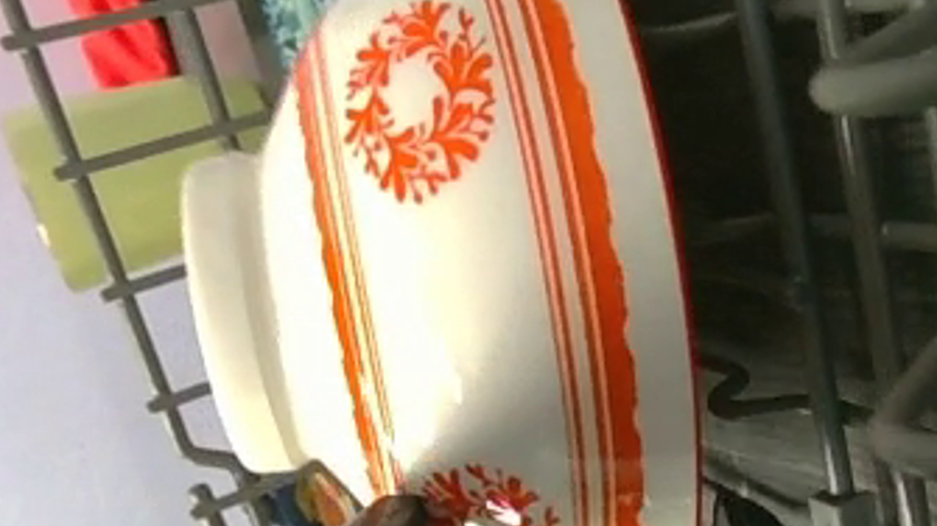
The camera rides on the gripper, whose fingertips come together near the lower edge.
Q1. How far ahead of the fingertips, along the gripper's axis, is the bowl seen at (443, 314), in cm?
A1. 0.7

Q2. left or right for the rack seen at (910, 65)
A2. right

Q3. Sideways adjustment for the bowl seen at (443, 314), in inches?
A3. left: 0.6

